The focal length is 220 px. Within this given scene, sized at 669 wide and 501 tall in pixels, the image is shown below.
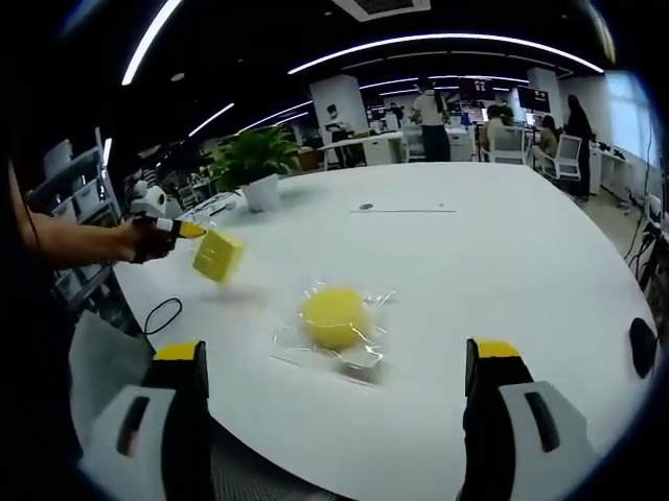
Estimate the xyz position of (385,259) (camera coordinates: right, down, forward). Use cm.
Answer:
(8.8, 2.2, 39.1)

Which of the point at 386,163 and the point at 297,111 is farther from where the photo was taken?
the point at 297,111

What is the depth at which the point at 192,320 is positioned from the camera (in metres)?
0.349

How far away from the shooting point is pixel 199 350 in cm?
8.5

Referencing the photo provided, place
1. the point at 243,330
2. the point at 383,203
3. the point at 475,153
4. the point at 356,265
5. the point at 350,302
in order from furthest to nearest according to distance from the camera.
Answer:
the point at 475,153 → the point at 383,203 → the point at 356,265 → the point at 243,330 → the point at 350,302

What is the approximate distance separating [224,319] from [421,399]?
330 mm

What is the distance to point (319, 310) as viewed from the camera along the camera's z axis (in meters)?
0.265

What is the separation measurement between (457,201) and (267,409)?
24.18 inches

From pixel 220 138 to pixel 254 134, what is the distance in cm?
564.8

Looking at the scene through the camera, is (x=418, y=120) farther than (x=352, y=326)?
Yes

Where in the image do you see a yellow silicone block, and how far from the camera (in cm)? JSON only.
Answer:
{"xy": [217, 256], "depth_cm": 35.4}

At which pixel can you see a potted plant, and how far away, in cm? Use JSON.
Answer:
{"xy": [255, 157], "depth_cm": 72.6}

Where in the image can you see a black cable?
[162, 314]

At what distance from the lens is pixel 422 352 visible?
0.218 m

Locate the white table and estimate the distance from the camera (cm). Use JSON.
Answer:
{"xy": [502, 251], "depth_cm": 31.9}

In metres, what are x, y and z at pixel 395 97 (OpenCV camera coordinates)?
(1.559, -3.961, 4.682)

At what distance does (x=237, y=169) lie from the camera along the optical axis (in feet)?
2.397

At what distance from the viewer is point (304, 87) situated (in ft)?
14.969

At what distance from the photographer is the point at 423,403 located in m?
0.165

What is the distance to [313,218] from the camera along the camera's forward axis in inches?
25.34

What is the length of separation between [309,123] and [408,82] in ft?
9.408

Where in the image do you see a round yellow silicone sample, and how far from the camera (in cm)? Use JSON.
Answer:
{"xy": [335, 316], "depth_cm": 25.1}
